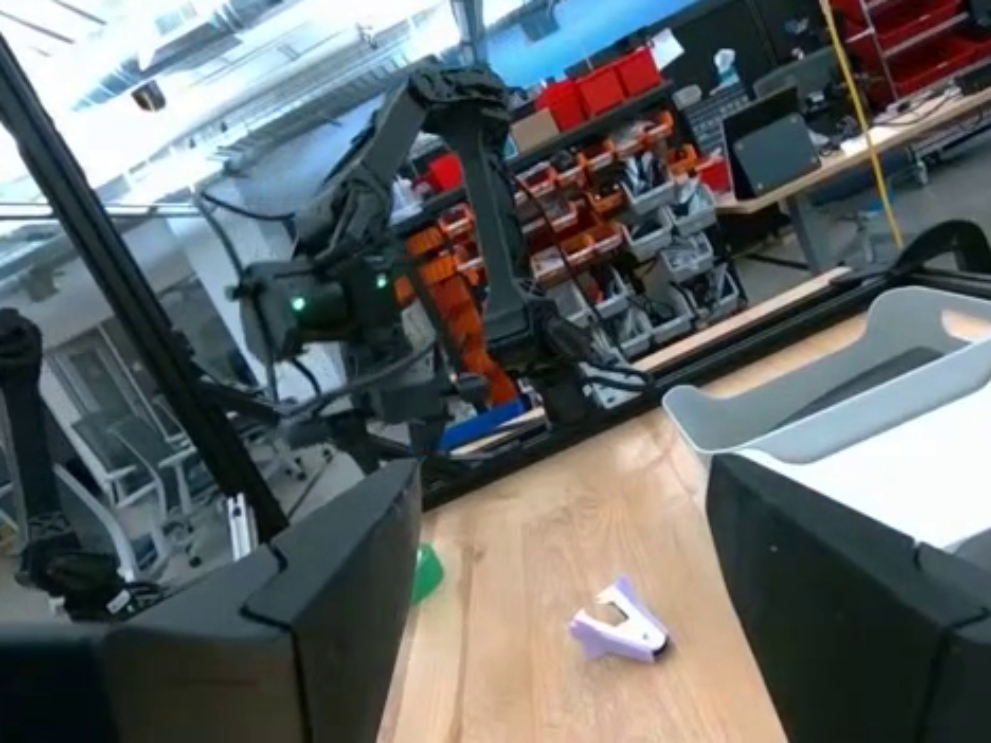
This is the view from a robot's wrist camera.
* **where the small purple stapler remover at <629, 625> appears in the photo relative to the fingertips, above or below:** Below
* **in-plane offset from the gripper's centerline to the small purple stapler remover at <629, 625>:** Right by 6.6 cm, down by 22.2 cm
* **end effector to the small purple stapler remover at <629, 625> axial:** 21.8 cm
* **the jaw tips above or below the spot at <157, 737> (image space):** Above
